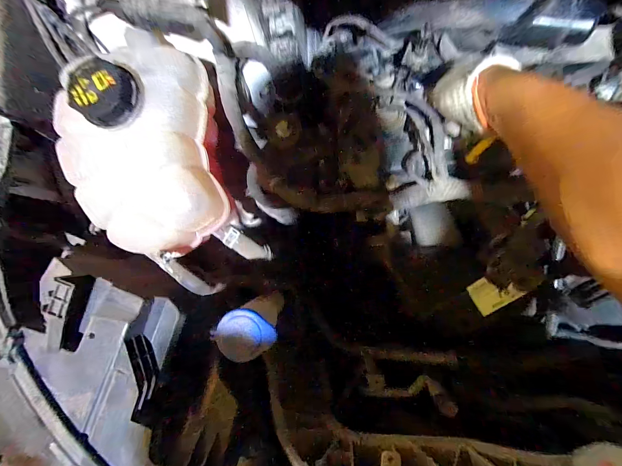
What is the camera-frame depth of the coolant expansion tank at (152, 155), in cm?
33.1
